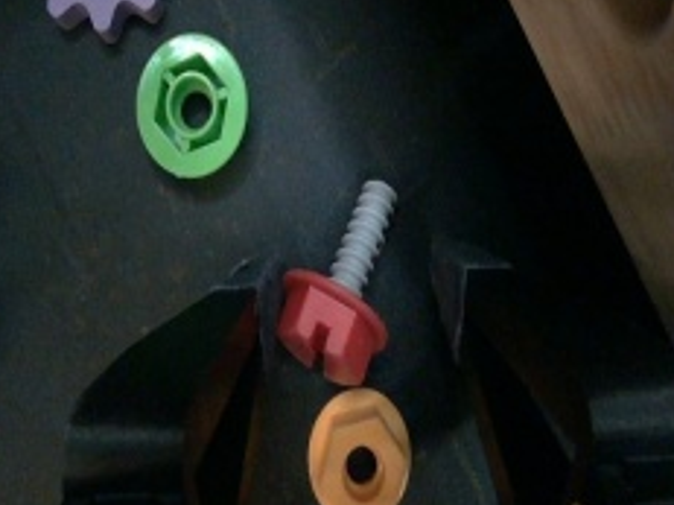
Question: Tell me how wide the green nut is. (in centimeters)
Answer: about 3.1 cm

Question: How far off is the green nut from whoever took this picture in centimeters?
Answer: about 13.9 cm

